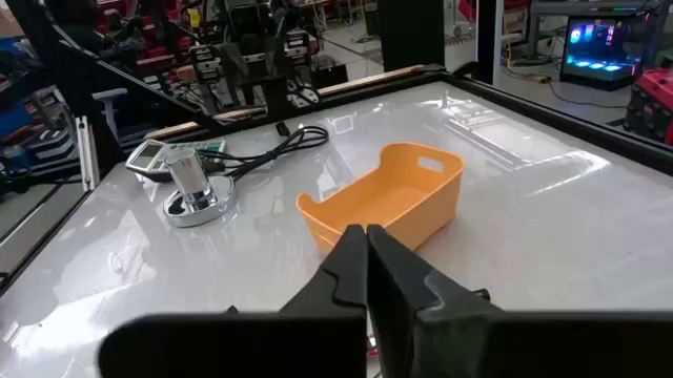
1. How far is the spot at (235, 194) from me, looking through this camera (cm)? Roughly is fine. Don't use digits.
Forty-seven centimetres.
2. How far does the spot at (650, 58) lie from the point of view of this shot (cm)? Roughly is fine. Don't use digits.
Three hundred thirteen centimetres.
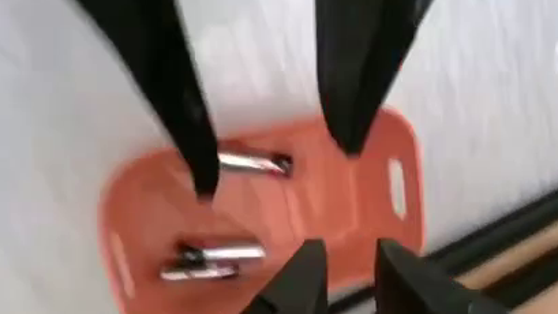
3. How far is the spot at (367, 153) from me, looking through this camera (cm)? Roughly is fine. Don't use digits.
Twenty-eight centimetres.
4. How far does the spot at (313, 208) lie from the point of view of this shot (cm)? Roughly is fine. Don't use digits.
Twenty-eight centimetres.
